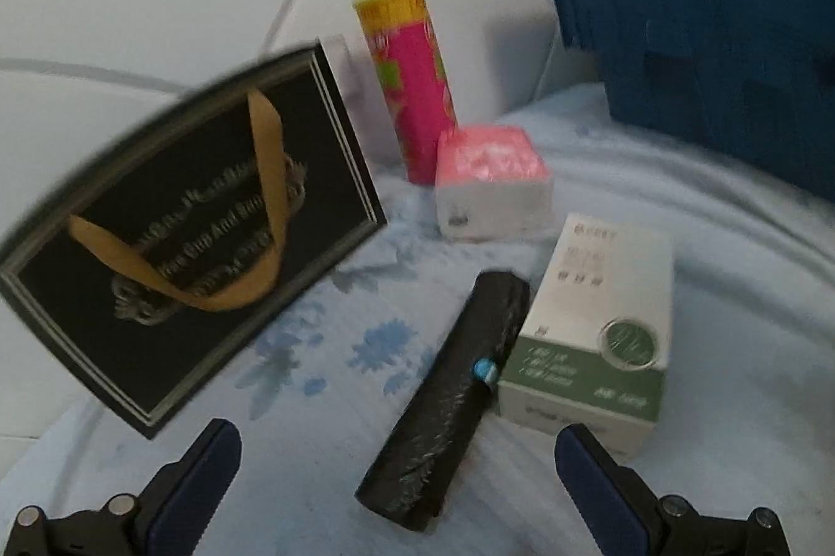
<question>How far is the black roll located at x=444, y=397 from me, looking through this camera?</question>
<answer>About 17.4 centimetres</answer>
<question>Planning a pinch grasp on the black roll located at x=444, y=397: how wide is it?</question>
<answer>About 3.4 centimetres</answer>
